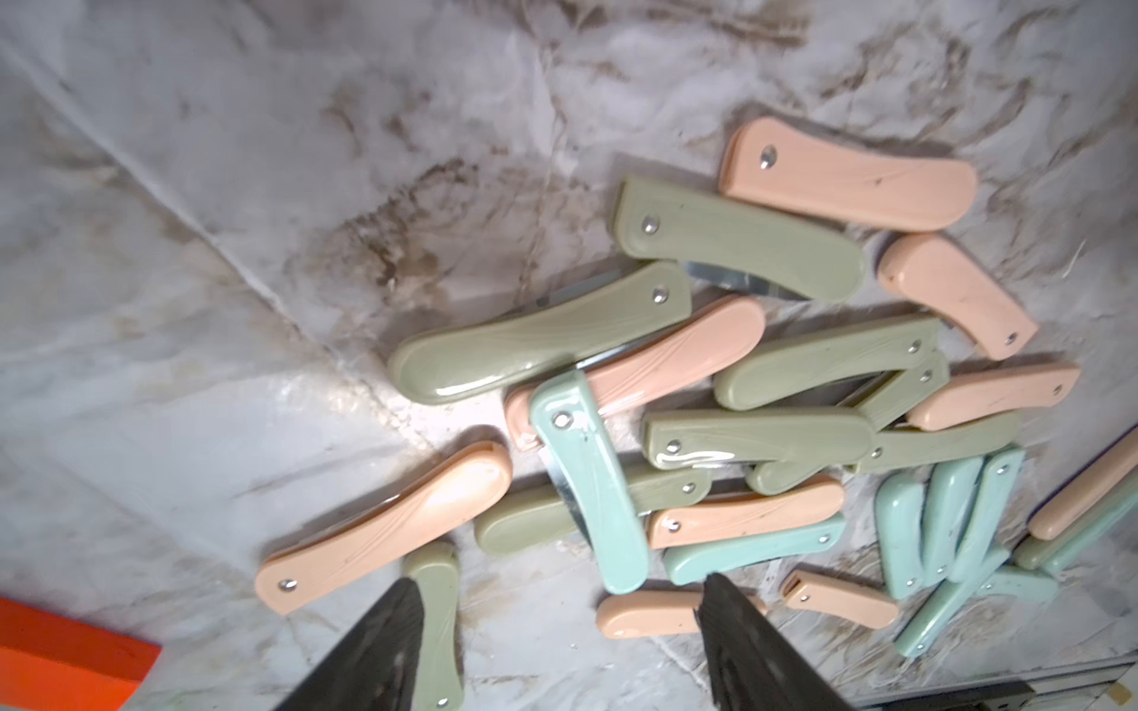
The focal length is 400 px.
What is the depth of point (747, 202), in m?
0.13
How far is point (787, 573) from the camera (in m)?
0.22
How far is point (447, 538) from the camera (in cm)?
16.0
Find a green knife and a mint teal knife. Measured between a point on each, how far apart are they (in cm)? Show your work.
Green knife: pixel (452, 364), depth ~ 12.1 cm
Mint teal knife: pixel (582, 465), depth ~ 13.6 cm
Gap across the image ~ 5.2 cm
Depth gap = 13.6 - 12.1 = 1.5 cm
Straight-line distance = sqrt(gap across the image**2 + depth gap**2) = sqrt(5.2**2 + 1.5**2) = 5.4 cm
